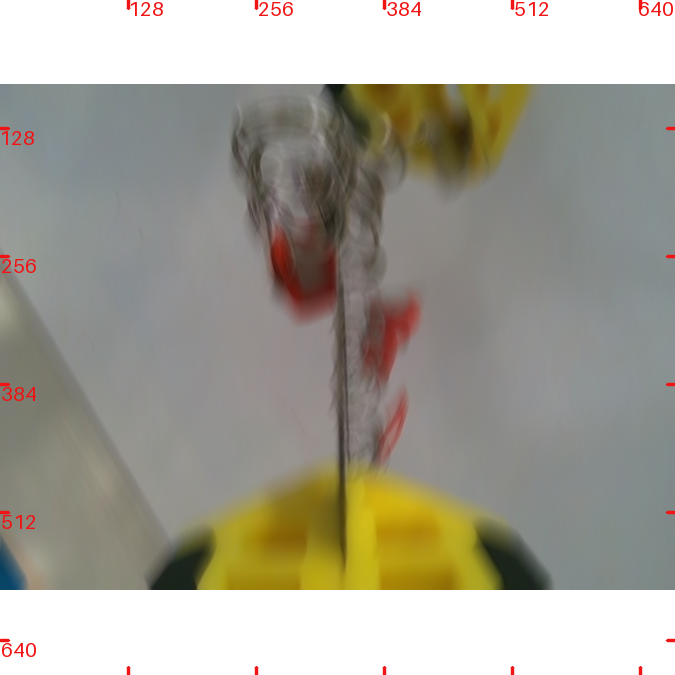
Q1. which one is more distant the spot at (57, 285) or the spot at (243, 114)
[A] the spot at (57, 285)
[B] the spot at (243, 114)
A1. A

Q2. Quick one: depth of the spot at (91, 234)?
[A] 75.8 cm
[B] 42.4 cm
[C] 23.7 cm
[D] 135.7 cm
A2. B

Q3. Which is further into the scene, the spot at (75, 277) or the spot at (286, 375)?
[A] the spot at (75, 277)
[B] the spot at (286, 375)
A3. A

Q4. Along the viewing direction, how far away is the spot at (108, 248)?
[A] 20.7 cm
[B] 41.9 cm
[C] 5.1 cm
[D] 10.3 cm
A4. B

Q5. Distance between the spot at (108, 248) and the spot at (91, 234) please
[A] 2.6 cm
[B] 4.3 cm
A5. A

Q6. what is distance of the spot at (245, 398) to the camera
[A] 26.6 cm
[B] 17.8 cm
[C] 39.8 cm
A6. C

